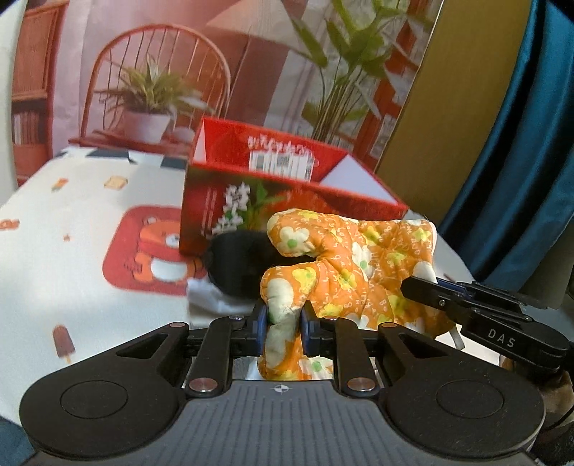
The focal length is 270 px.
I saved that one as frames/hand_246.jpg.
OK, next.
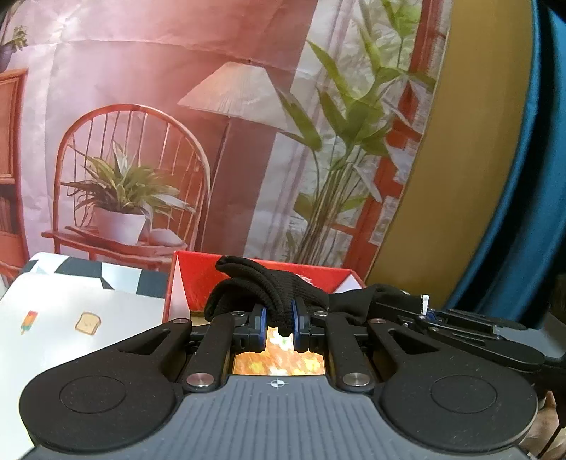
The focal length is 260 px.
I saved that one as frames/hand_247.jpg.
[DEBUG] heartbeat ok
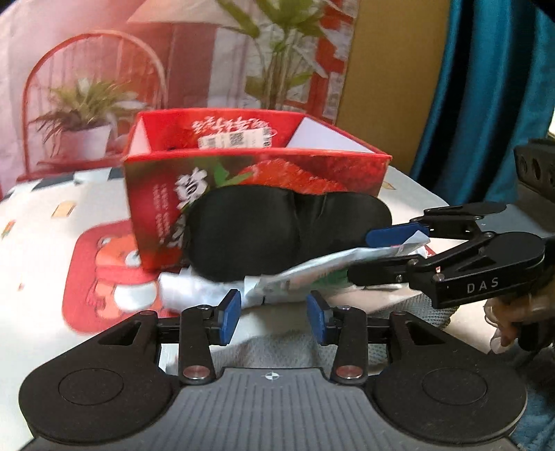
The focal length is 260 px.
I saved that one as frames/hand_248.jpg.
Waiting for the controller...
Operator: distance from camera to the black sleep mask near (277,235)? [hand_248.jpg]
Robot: Somewhere near 9.1 inches.
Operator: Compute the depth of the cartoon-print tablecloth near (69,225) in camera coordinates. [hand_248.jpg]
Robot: The camera is 11.7 inches from the cartoon-print tablecloth near (69,225).
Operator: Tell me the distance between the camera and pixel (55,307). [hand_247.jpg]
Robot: It's about 12.8 inches away.
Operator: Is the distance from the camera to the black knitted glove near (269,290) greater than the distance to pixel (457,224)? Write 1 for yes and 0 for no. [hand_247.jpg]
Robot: 0
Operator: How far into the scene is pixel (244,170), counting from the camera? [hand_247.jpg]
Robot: I'd say 23.3 inches.
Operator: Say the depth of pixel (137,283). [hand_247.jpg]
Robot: 18.3 inches from the camera.
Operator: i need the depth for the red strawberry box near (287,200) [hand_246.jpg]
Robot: Roughly 12.5 inches from the viewpoint.
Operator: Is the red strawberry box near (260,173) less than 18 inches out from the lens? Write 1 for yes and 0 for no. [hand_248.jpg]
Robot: 1
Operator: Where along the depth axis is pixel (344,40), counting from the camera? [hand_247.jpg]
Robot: 18.8 inches or so.
